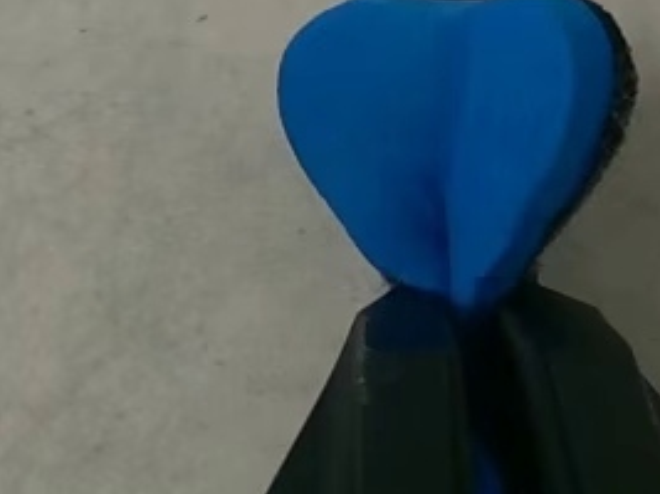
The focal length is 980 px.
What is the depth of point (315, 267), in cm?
13.0
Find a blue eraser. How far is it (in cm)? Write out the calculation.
Position in the image: (456, 132)
Edges: (318, 21), (574, 201)
Apparent size = √((574 - 318)² + (201 - 21)²) = 313 px
Actual size ≈ 3.1 cm
Distance = focal length · actual size / apparent size = 980 · 3.1 / 313 = 9.7 cm
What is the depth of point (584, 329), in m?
0.081
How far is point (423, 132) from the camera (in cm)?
9.4
